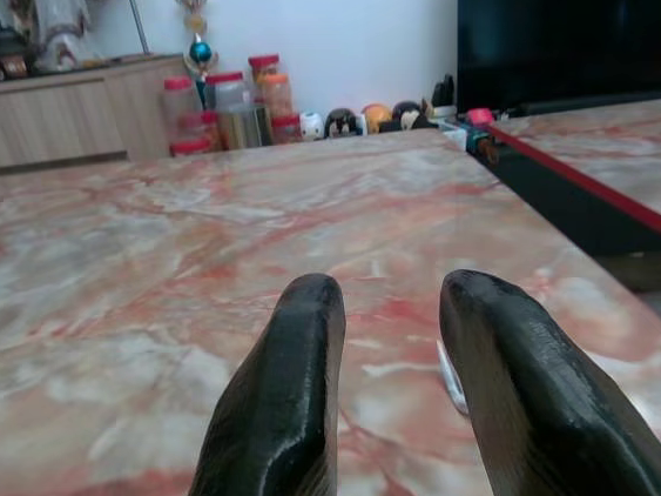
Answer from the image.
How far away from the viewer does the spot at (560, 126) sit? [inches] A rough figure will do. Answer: about 31 in
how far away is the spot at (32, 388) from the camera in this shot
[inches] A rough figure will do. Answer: about 12 in
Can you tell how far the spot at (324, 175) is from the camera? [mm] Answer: about 685 mm
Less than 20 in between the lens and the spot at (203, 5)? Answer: no
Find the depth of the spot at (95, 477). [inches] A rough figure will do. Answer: about 9 in
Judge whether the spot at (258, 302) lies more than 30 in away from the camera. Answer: no
